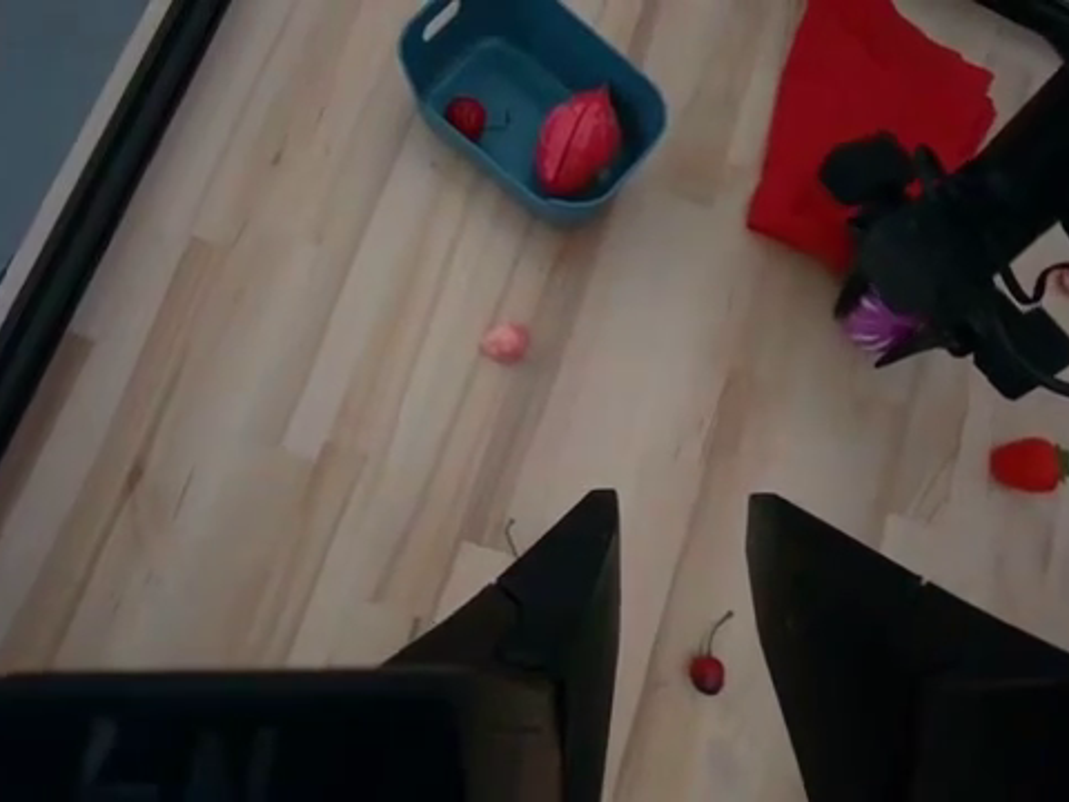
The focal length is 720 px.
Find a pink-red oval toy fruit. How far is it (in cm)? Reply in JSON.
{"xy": [580, 134], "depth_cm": 45.2}
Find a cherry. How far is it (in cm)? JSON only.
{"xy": [709, 671], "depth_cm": 44.5}
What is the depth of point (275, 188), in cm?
44.6
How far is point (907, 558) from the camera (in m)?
0.51
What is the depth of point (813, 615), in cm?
7.8
